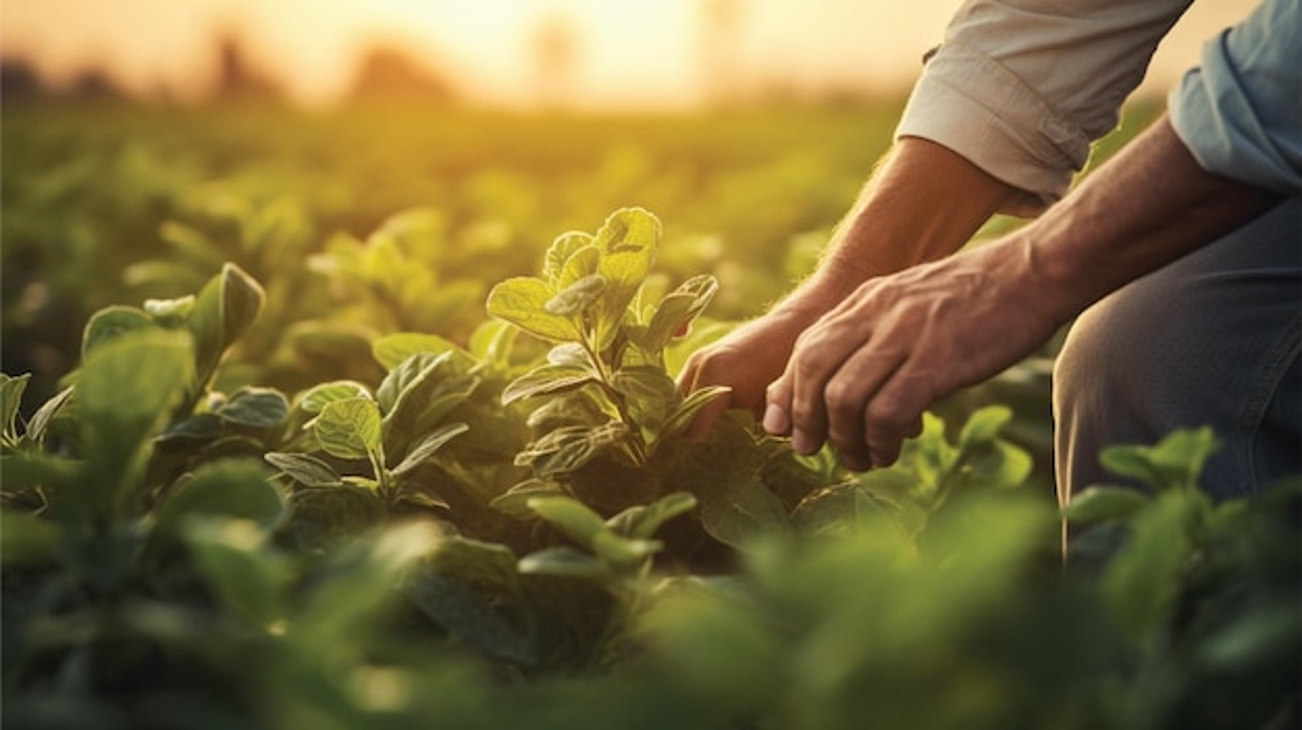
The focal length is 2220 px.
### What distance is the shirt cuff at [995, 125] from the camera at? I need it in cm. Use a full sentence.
The shirt cuff at [995, 125] has a depth from the camera of 155.5 centimeters.

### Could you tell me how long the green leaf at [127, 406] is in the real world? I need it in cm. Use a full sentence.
The overall length of the green leaf at [127, 406] works out to 8.9 centimeters.

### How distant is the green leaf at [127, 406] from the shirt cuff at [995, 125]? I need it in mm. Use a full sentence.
Going straight from the shirt cuff at [995, 125] to the green leaf at [127, 406] covers 742 millimeters.

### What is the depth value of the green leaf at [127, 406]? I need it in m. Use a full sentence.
The green leaf at [127, 406] sits 1.023 meters from the camera.

